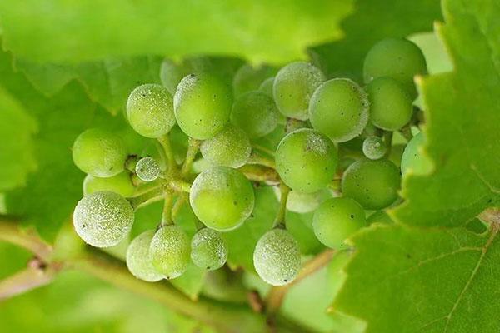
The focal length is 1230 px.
**Question:** What's the actual width across the grape cluster? Answer in a sentence.
**Answer:** Edge to edge, the grape cluster spans 42 mm.

**Question:** Length of the straight line joining the grape stem near column 190, row 156 and the green grape near column 202, row 105? Answer in a sentence.
**Answer:** The Euclidean distance from the grape stem near column 190, row 156 to the green grape near column 202, row 105 measures 12 mm.

**Question:** How far is the grape cluster from me, looking through this camera? Answer in a sentence.
**Answer:** From the viewpoint of this photo, the grape cluster is 225 mm away.

**Question:** How wide does the green grape near column 202, row 105 measure? Answer in a sentence.
**Answer:** The true width of the green grape near column 202, row 105 is 10 mm.

**Question:** How far away does the green grape near column 202, row 105 sit from the point where this was shot? Answer in a sentence.
**Answer:** Looking through the camera, the green grape near column 202, row 105 is about 212 mm away.

**Question:** What's the end-to-end length of the grape cluster? Answer in a sentence.
**Answer:** Based on the photo, the length of the grape cluster is estimated at 64 mm.

